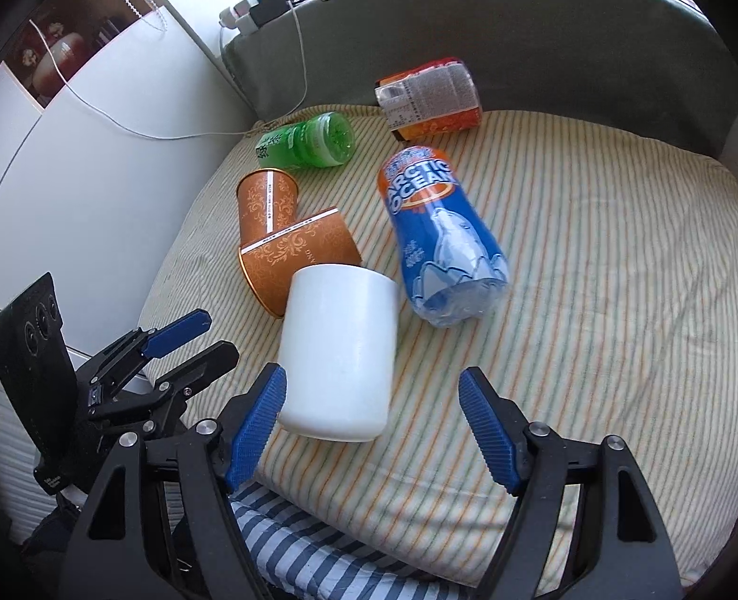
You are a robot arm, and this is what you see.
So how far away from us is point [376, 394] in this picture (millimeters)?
It's roughly 150 mm from the lens.
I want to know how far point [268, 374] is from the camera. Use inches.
I'd estimate 4.0 in.
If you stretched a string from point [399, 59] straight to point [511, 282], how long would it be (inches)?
Somewhere around 12.9 in.
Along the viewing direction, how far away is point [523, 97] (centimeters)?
Depth: 26.1 cm.
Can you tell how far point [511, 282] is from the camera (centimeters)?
Roughly 19.2 cm from the viewpoint.
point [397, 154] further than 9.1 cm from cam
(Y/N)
Y
